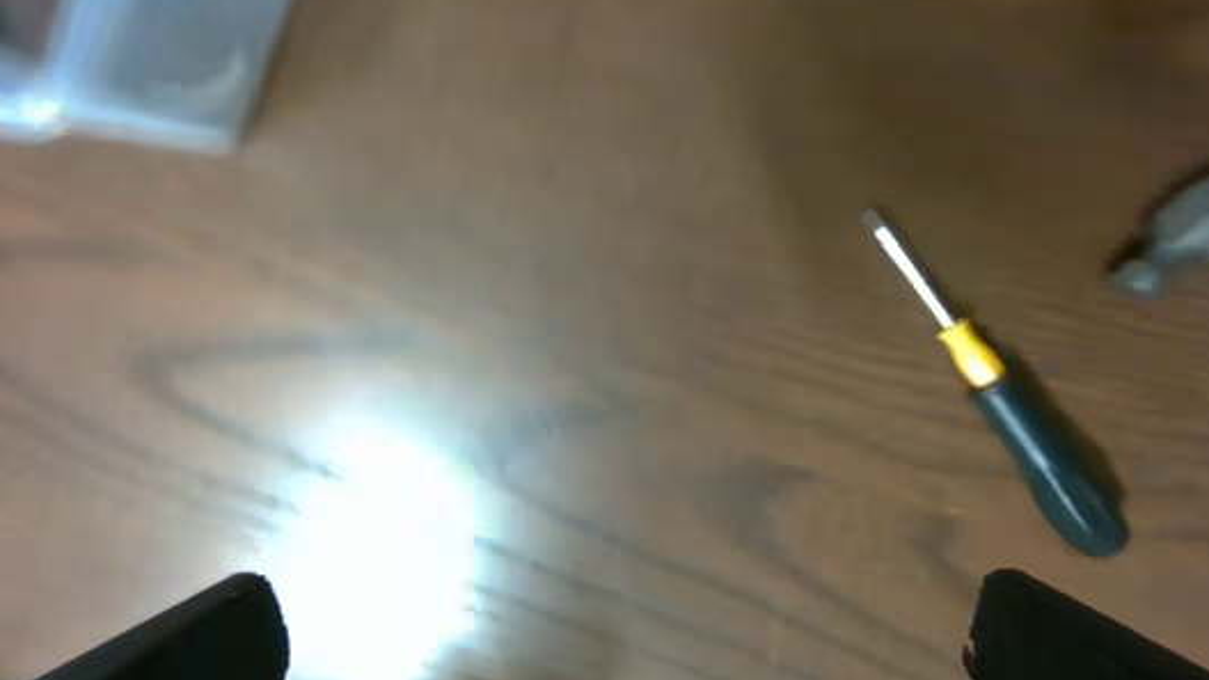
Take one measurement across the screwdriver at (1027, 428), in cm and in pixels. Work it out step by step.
Physical size ≈ 14.5 cm
Edges: (878, 211), (1112, 552)
Size in the image = √((1112 − 878)² + (552 − 211)²) = 414 px
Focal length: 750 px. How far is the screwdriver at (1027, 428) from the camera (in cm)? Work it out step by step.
Distance = focal length × physical size / size in the image = 750 × 14.5 / 414 = 26.3 cm
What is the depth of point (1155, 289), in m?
0.261
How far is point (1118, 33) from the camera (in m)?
0.257
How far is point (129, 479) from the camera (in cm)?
30.0
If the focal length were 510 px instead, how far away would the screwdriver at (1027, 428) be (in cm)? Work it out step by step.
Distance = focal length × physical size / size in the image = 510 × 14.5 / 414 = 17.9 cm
